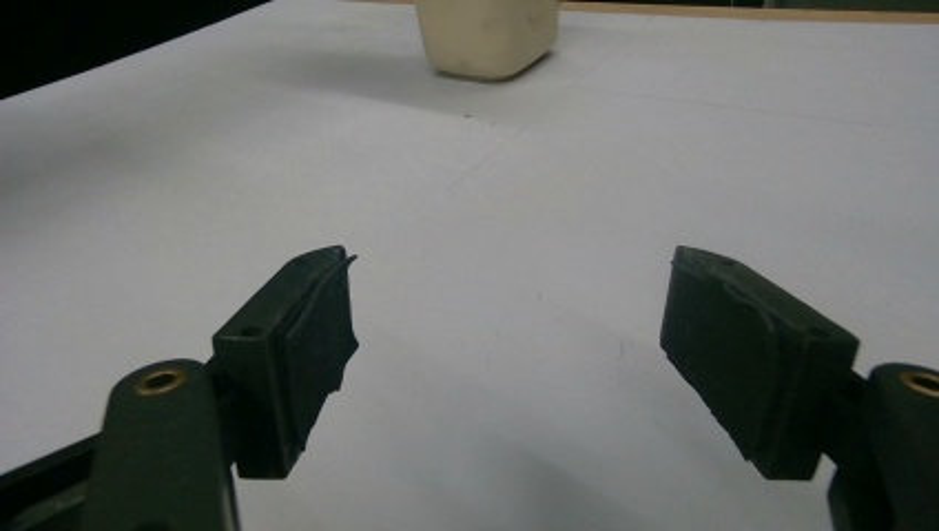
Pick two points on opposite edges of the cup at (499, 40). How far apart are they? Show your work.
Actual size ≈ 9.2 cm
Edges: (424, 40), (554, 40)
Apparent size = 554 − 424 = 130 px
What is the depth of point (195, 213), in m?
0.256
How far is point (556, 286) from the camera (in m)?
0.181
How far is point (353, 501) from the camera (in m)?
0.131
